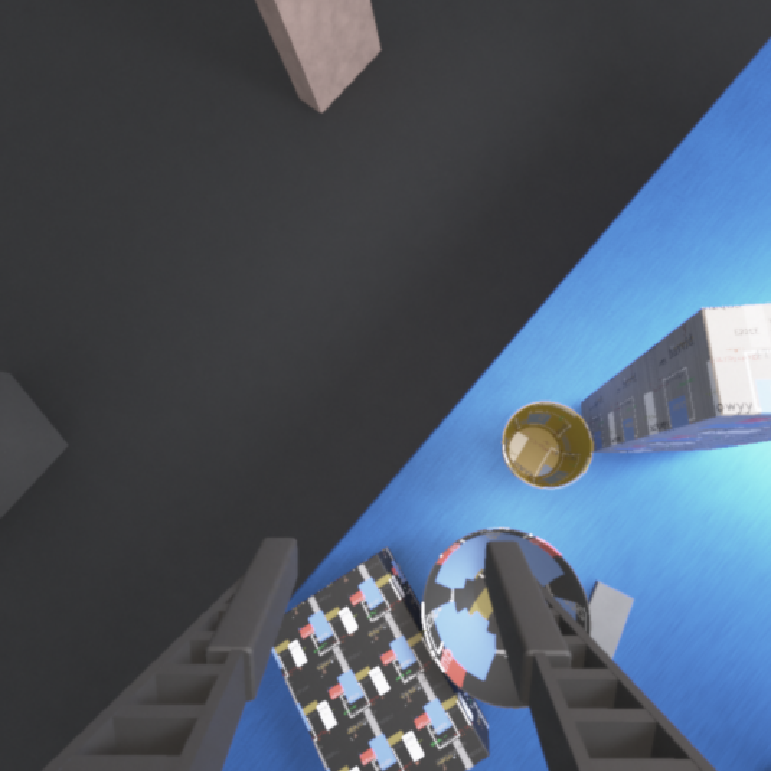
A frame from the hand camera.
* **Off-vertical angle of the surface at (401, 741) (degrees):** 90
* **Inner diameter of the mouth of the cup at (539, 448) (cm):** 6.8
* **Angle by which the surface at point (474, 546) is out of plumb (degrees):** 32
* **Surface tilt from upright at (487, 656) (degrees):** 35
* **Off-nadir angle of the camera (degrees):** 17
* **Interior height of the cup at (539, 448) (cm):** 8.3
